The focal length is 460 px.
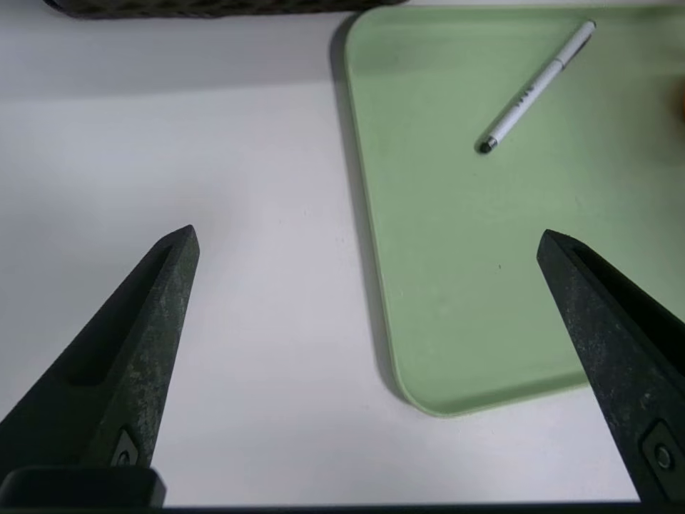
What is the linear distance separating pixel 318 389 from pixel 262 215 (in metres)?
0.112

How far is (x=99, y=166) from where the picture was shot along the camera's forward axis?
27.0 centimetres

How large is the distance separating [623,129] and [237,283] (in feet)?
1.004

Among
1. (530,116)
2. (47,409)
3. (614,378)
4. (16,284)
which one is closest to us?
(47,409)

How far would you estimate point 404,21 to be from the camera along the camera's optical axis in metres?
0.320

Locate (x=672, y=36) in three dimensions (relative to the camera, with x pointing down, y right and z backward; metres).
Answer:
(-0.177, 0.264, -0.370)

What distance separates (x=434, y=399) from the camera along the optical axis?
11.46 inches

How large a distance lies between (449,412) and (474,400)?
0.020 metres

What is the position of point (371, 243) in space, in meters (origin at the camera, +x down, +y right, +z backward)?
(-0.008, 0.019, -0.298)

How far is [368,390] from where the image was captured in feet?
0.935

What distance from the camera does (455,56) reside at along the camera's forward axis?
0.326 meters

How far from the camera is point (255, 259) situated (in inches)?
11.09

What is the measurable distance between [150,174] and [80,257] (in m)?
0.063

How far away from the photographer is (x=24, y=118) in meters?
0.265

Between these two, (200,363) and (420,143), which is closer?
(200,363)

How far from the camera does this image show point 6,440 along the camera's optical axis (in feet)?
0.208

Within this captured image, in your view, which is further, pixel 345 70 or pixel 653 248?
pixel 653 248

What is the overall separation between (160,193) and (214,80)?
81mm

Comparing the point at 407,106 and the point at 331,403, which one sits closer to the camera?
the point at 331,403

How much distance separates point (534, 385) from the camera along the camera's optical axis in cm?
30.6

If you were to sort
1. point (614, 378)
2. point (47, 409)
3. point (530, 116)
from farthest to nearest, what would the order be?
point (530, 116) > point (614, 378) > point (47, 409)

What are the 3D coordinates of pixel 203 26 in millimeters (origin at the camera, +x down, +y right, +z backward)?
(-149, -90, -294)

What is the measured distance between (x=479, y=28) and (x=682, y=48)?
178 millimetres
